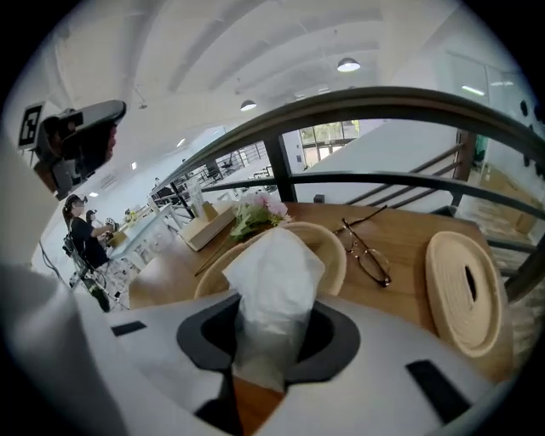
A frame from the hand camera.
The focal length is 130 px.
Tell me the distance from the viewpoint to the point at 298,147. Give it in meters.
7.2 m
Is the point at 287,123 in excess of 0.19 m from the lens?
yep
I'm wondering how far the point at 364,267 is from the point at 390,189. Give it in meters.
1.7 m
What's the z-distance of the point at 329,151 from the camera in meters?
6.7 m
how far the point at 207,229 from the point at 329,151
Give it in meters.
8.3 m
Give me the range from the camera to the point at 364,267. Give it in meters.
0.2 m
